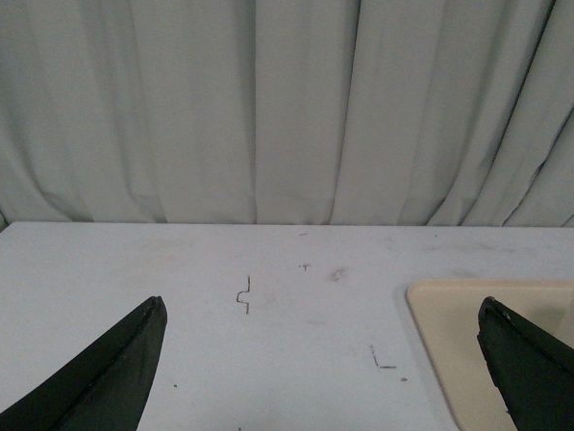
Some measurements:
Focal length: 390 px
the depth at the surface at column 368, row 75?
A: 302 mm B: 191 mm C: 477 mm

C: 477 mm

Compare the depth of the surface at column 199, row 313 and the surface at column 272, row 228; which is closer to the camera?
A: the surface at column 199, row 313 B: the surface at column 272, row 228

A: the surface at column 199, row 313

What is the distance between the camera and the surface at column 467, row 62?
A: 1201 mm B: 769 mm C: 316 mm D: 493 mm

D: 493 mm

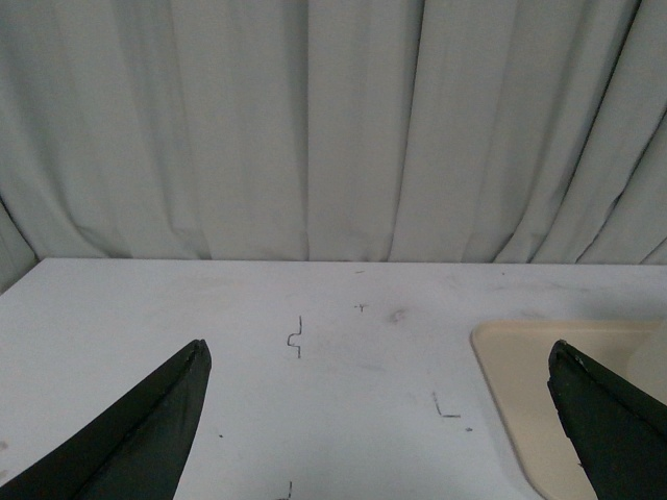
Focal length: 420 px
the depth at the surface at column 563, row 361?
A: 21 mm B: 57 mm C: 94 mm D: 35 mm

C: 94 mm

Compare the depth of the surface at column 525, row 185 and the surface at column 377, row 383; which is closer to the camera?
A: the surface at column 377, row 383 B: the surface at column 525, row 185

A: the surface at column 377, row 383

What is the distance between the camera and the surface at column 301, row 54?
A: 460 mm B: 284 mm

A: 460 mm

